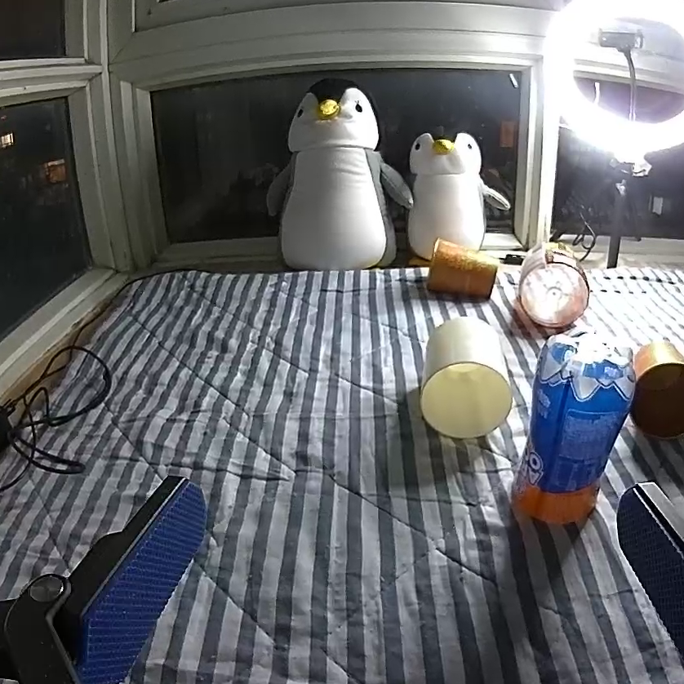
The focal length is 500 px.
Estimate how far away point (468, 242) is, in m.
0.752
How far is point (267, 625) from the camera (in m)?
0.254
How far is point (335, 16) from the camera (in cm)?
64.0
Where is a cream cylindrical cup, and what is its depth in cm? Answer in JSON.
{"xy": [466, 397], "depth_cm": 39.7}
